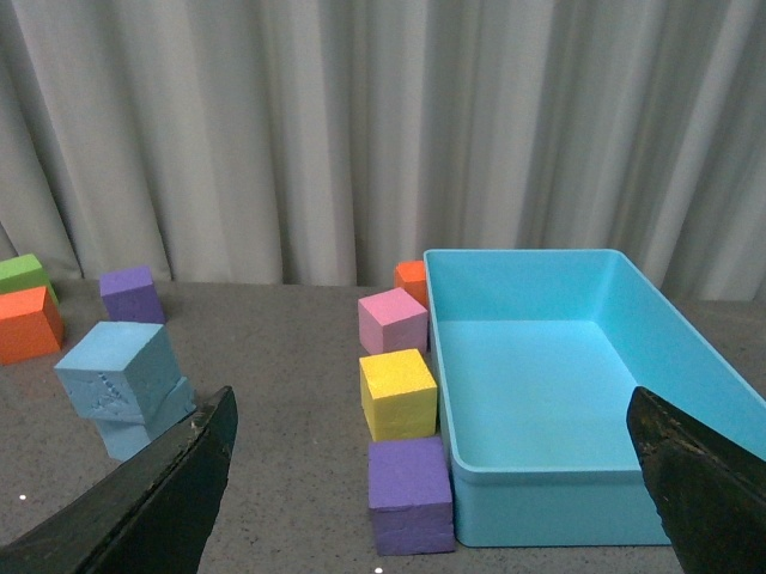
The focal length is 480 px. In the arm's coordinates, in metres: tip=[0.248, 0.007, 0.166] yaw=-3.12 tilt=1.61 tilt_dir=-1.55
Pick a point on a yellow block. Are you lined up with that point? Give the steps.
Yellow block: pixel (397, 382)
Spot straight below the gripper: below the image
Offset right in the image: about -0.002 m
Offset up in the image: about 0.265 m
Image right, in the arm's axes = (cos(yaw), sin(yaw)) = (cos(-3.12), sin(-3.12)) = (-1.000, -0.022)
Image up, in the arm's axes = (-sin(yaw), cos(yaw)) = (0.022, -1.000)
Move = offset right * image right + offset up * image up = -0.002 * (-1.000, -0.022) + 0.265 * (0.022, -1.000) = (0.008, -0.265) m
New position = tip + move = (0.248, 0.007) + (0.008, -0.265) = (0.256, -0.258) m
Length of the move = sqrt(0.008^2 + (-0.265)^2) = 0.265 m
Lined up (within 0.02 m)? 0.265 >= 0.02, so no
